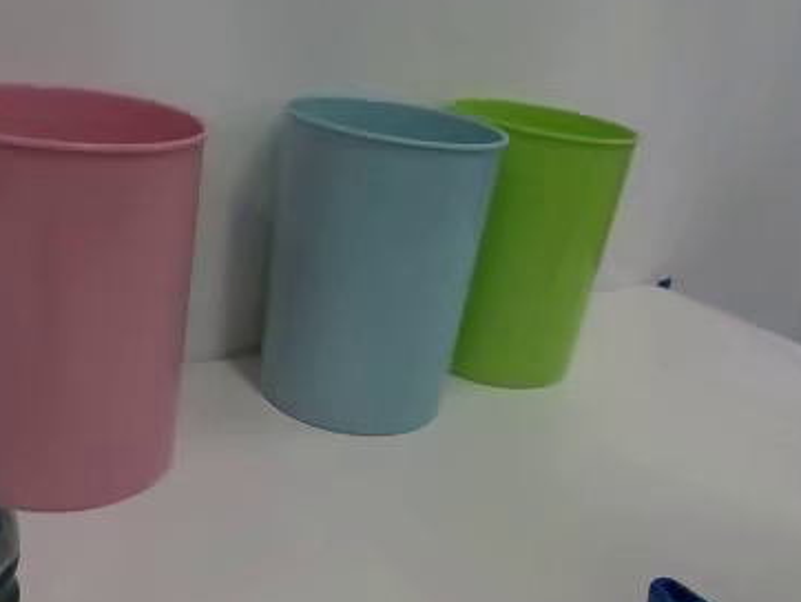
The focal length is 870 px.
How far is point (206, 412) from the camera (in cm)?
66.1
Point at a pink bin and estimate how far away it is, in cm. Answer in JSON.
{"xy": [56, 266], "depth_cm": 45.1}
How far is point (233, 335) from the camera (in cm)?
73.4
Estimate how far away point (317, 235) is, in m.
0.610
